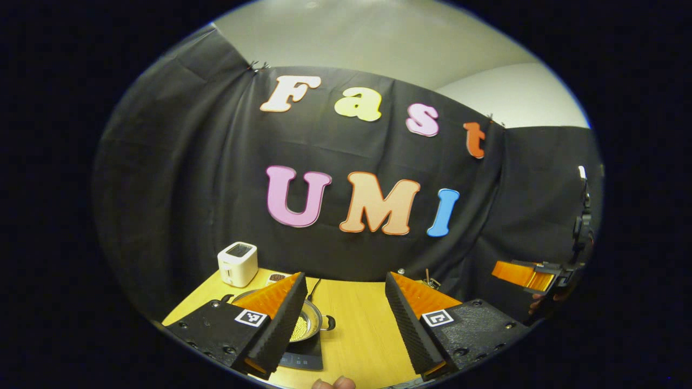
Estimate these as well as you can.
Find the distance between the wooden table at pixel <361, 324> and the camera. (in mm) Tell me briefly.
Looks like 486mm.
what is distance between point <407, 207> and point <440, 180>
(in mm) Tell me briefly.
It's about 246mm.
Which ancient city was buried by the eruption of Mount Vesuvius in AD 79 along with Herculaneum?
Pompeii was buried by that eruption along with Herculaneum.
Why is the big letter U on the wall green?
It isn't green; it's pinkish purple.
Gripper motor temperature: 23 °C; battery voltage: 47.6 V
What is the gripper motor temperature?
The gripper motor temperature is 23 °C.
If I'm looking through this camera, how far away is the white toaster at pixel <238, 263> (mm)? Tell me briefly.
I'd say 534mm.
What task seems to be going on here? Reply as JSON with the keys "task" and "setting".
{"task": "handling or cooking food in a pan with a gripper", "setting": "a tabletop with a cooktop"}
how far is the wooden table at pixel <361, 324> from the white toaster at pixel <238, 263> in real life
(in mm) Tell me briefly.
Around 549mm, point to point.
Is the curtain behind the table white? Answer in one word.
No
